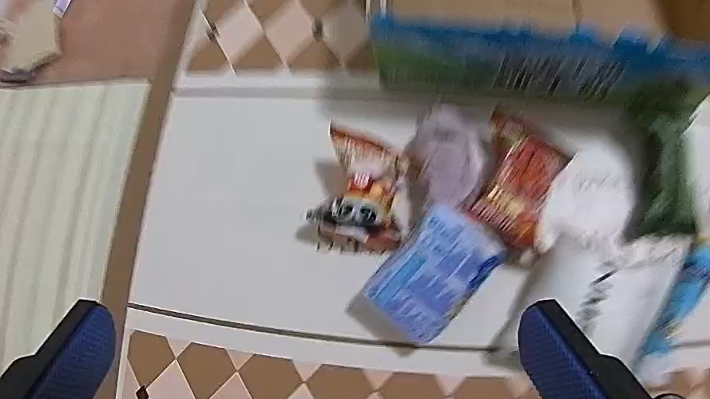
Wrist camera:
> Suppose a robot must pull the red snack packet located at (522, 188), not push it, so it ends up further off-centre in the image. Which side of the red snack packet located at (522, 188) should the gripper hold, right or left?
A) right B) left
A) right
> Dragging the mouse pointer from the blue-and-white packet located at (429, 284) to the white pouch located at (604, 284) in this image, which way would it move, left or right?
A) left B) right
B) right
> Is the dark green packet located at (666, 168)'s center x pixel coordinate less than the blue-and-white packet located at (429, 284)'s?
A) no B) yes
A) no
